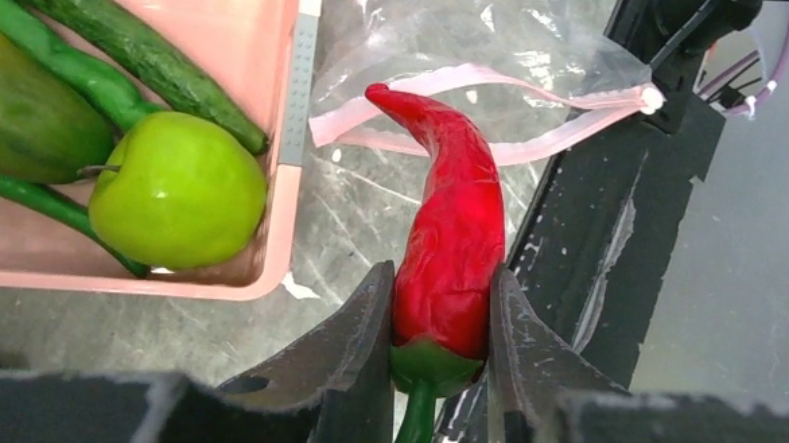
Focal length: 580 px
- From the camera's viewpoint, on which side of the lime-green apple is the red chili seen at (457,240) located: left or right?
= right
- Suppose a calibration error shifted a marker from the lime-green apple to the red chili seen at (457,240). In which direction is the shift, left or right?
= right
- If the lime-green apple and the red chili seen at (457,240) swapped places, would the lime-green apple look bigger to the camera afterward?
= yes
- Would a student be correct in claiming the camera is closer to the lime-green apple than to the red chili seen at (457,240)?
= no
